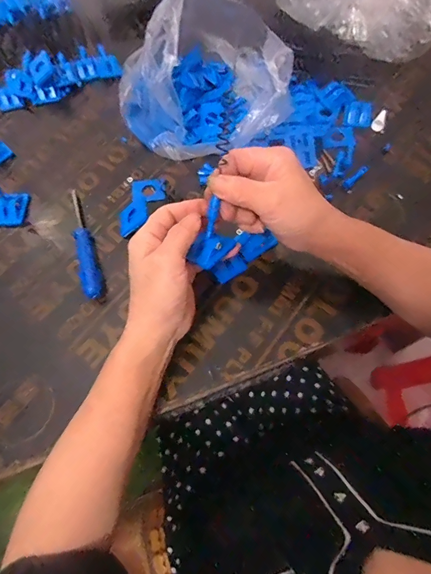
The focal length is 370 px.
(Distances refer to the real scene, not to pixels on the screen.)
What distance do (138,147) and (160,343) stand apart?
1.033 feet

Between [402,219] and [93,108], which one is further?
[93,108]

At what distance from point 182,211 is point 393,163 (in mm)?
291

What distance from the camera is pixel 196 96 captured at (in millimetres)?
502

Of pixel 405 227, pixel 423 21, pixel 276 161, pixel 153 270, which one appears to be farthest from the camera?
pixel 423 21

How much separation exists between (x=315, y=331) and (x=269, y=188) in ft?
0.516

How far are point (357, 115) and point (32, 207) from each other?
1.438 ft

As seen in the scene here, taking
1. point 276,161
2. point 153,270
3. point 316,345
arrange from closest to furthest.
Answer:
point 153,270 < point 276,161 < point 316,345

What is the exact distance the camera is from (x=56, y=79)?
0.534 metres

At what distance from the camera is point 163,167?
0.481m

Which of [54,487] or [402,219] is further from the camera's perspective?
[402,219]

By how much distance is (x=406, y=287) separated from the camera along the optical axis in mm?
335

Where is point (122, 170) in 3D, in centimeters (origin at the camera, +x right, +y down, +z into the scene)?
(-12.1, -15.1, 47.7)

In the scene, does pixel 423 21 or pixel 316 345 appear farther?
pixel 423 21

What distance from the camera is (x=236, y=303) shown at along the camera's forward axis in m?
0.396

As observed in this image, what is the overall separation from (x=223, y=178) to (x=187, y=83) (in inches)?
10.12

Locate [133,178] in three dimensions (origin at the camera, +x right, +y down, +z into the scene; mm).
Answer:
(-105, -138, 470)

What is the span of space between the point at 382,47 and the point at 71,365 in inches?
22.61

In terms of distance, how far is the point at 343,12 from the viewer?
51.6cm

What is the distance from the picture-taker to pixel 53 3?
60.7cm

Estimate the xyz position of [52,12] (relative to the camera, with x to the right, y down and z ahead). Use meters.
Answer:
(-0.269, -0.453, 0.606)

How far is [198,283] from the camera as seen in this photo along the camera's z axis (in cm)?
39.7

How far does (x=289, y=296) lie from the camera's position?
1.304 feet
